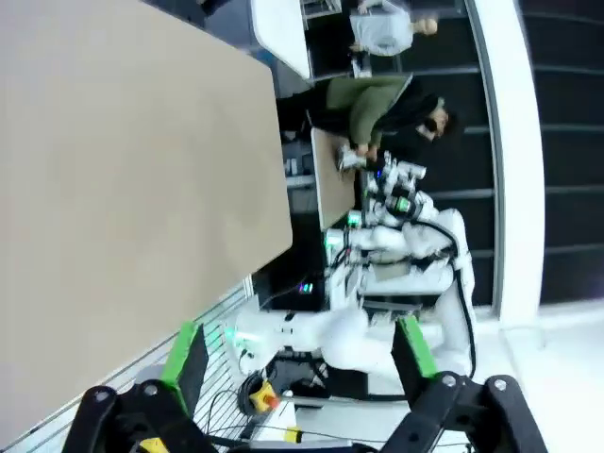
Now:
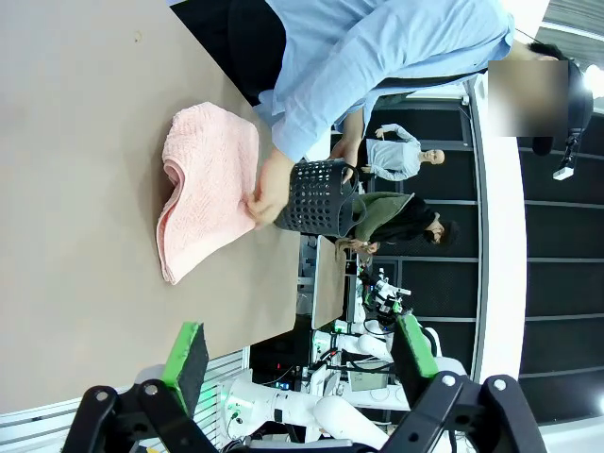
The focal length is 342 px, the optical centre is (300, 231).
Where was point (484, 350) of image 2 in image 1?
[506, 226]
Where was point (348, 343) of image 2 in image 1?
[362, 238]
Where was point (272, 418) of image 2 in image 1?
[284, 347]
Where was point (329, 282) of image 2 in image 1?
[334, 175]
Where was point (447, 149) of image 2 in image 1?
[439, 17]
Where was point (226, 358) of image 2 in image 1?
[227, 293]
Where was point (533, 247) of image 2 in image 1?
[545, 114]
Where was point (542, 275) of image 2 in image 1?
[557, 143]
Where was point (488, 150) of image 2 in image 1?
[484, 16]
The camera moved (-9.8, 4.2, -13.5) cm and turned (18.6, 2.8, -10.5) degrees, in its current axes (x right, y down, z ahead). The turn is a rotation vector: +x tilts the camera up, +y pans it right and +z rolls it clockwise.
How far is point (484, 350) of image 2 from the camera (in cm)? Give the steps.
Same point in image 1: (506, 226)
Lens distortion: too large to triangulate
Estimated depth ≈ 405.4 cm
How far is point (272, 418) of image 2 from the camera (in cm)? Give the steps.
Same point in image 1: (284, 347)
Lens distortion: too large to triangulate
Estimated depth ≈ 94.8 cm
